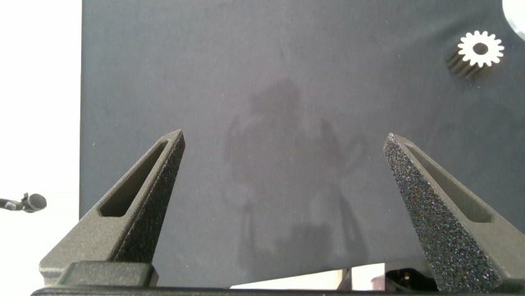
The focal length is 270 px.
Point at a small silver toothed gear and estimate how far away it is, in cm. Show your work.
Location: (478, 53)
Edges: (458, 44), (491, 64)
Size in the image = √((491 − 458)² + (64 − 44)²) = 39 px
Physical size ≈ 3.7 cm
Depth = focal length × physical size ÷ size in the image = 270 × 3.7 ÷ 39 = 25.6 cm
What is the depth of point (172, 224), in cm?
30.3
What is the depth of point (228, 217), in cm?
29.6
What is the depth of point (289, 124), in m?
0.31
